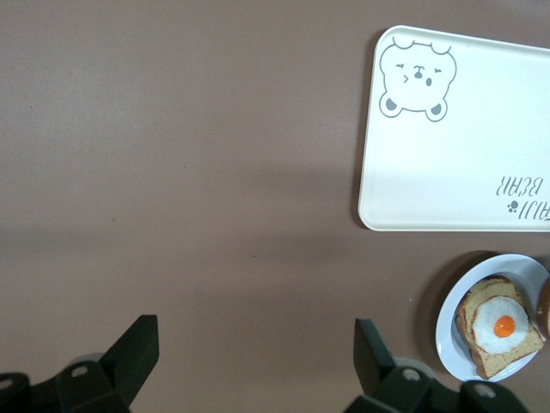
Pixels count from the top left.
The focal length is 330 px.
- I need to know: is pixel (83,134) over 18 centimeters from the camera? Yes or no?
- yes
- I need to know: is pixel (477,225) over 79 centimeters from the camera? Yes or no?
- no
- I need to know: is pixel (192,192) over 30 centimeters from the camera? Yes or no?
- yes
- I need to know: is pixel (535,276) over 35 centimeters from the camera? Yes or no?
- yes
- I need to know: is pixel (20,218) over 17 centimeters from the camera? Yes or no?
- yes
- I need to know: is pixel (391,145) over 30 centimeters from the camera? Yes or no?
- yes
